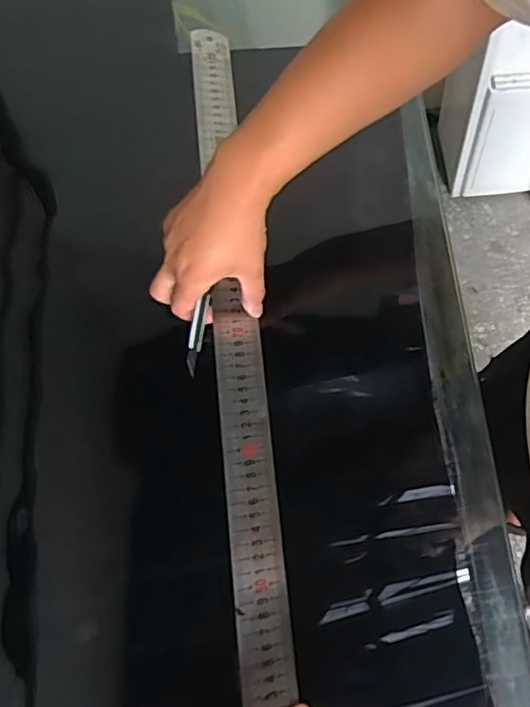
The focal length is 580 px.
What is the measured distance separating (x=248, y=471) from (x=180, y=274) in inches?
6.36

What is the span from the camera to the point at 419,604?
92.3 centimetres

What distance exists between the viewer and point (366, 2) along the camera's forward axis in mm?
352

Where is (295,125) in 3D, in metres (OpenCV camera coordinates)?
(0.025, -0.154, 0.386)

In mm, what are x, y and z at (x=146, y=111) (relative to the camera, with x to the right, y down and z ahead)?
(-272, -612, 1519)

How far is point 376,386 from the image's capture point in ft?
3.465

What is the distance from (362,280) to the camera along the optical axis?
0.671 m

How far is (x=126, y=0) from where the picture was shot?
1246 millimetres

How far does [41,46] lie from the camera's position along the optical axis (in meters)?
1.297

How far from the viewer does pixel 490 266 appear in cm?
135.4

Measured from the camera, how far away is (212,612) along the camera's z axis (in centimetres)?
97.9

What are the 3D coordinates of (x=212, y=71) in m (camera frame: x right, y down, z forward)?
(-0.044, -0.287, 0.595)

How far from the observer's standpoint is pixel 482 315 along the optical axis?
132.3 cm

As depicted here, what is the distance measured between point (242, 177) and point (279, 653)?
33.8 cm

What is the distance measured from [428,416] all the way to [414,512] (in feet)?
0.579

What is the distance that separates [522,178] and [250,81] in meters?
0.966

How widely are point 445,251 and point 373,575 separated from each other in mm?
590
